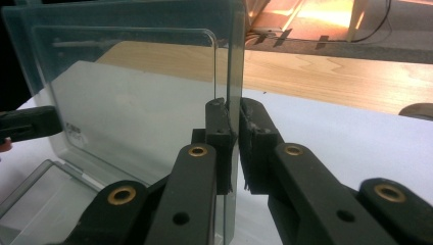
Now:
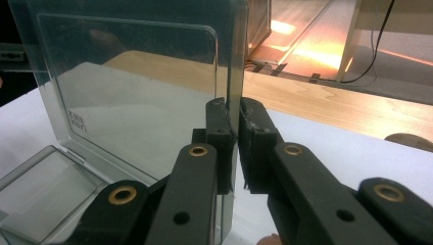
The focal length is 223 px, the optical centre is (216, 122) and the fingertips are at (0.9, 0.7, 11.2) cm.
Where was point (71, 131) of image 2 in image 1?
[69, 142]
